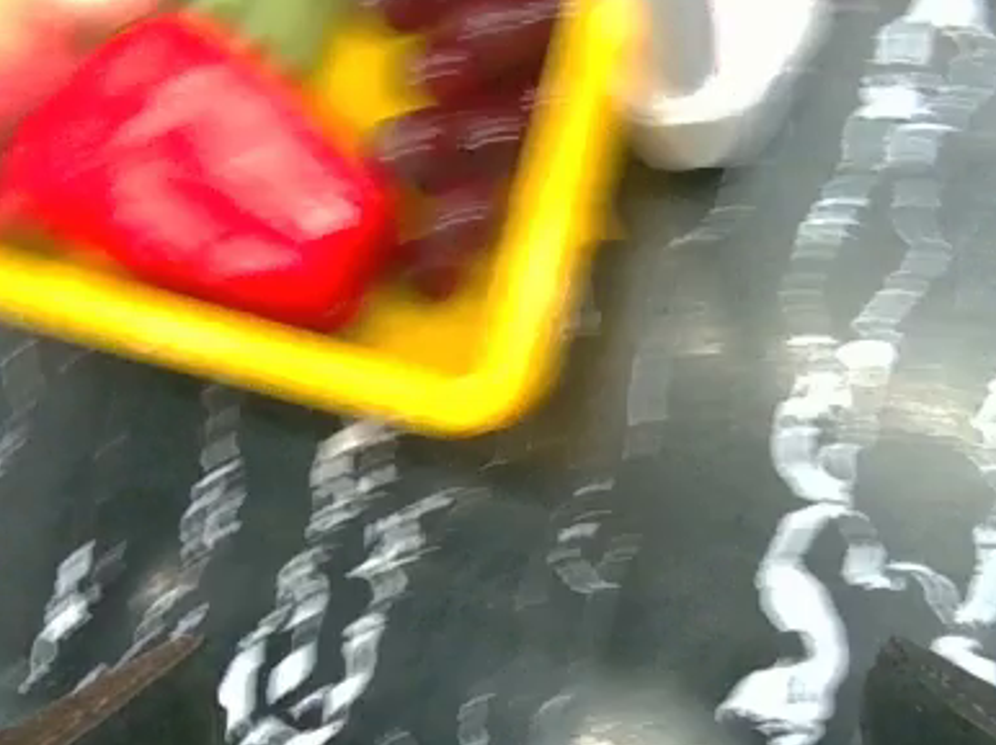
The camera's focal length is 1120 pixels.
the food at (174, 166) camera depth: 28 cm
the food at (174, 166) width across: 6 cm
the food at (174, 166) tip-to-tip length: 9 cm
